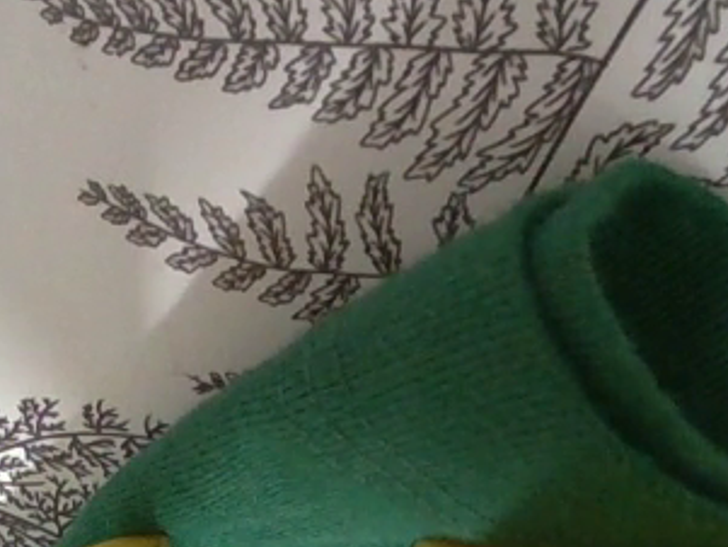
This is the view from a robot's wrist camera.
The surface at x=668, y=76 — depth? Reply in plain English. The estimated depth of the surface at x=668, y=76 from the camera is 2.6 in.
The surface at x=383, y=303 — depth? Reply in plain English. The estimated depth of the surface at x=383, y=303 from the camera is 3.0 in.
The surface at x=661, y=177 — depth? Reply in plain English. The estimated depth of the surface at x=661, y=177 from the camera is 2.7 in.
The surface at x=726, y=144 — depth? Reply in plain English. The estimated depth of the surface at x=726, y=144 from the camera is 2.7 in.
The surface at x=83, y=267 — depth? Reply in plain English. The estimated depth of the surface at x=83, y=267 from the camera is 3.4 in.
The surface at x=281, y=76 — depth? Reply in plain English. The estimated depth of the surface at x=281, y=76 from the camera is 2.8 in.
